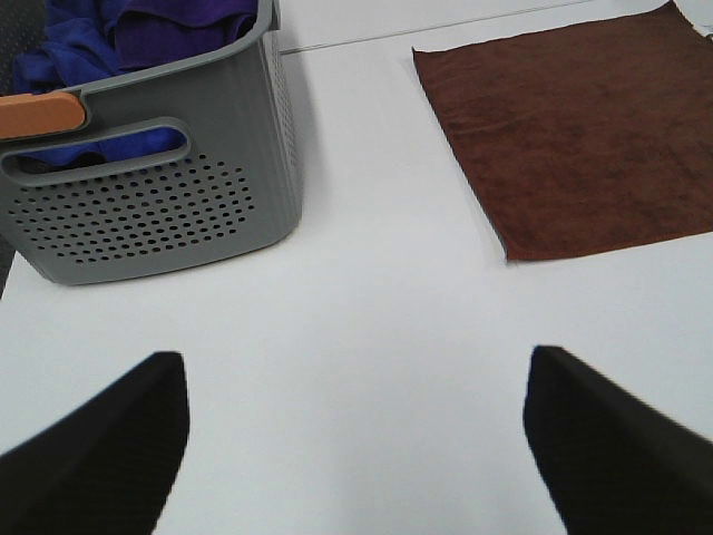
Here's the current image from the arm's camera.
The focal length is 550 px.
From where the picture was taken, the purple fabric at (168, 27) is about 501 mm away.
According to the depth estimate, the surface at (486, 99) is 586 mm from the camera.
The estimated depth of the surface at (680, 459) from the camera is 75 mm.
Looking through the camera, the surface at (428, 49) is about 666 mm away.
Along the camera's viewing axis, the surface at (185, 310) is 449 mm out.
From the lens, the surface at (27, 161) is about 362 mm away.
